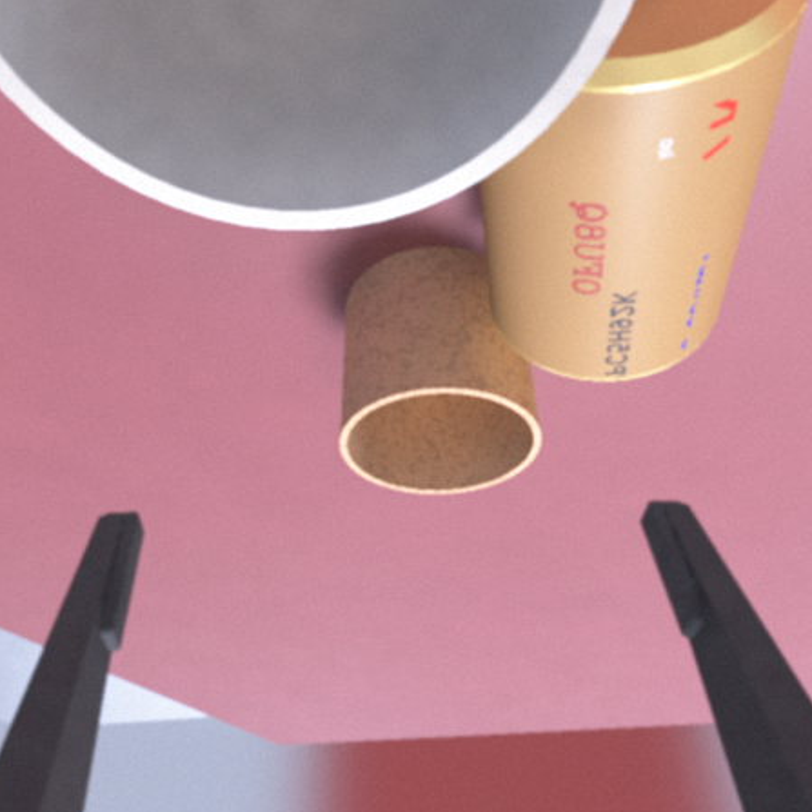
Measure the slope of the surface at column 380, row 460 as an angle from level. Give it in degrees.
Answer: 90
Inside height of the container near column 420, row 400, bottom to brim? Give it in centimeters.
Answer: 6.6
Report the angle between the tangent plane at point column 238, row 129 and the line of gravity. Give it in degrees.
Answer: 1
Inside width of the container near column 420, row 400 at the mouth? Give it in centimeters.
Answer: 7.0
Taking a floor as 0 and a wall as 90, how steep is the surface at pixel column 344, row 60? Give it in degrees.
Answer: 88
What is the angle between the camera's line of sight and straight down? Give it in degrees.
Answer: 55
